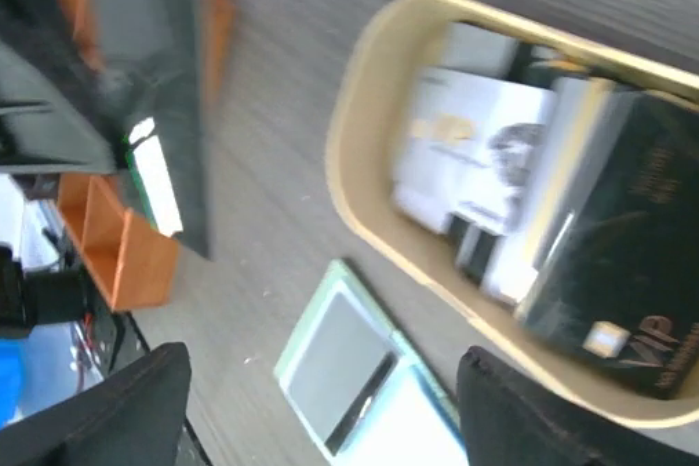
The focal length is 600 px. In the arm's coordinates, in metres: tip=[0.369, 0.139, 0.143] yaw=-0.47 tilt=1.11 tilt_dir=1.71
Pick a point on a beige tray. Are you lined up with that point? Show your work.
Beige tray: at (368, 119)
Spot straight below the gripper: (525, 328)
Gap right in the picture ≈ -0.086 m
Gap up in the picture ≈ 0.089 m
Picture right, in the arm's axes = (cos(yaw), sin(yaw)) = (cos(-0.47), sin(-0.47)) = (0.892, -0.453)
Picture up, in the arm's axes = (-sin(yaw), cos(yaw)) = (0.453, 0.892)
Move = gap right * picture right + gap up * picture up = -0.086 * (0.892, -0.453) + 0.089 * (0.453, 0.892) = (-0.036, 0.118) m
New position = tip + move = (0.369, 0.139) + (-0.036, 0.118) = (0.333, 0.257) m
Distance to move = sqrt((-0.036)^2 + 0.118^2) = 0.123 m
Lined up (within 0.02 m)? 0.123 >= 0.02, so no
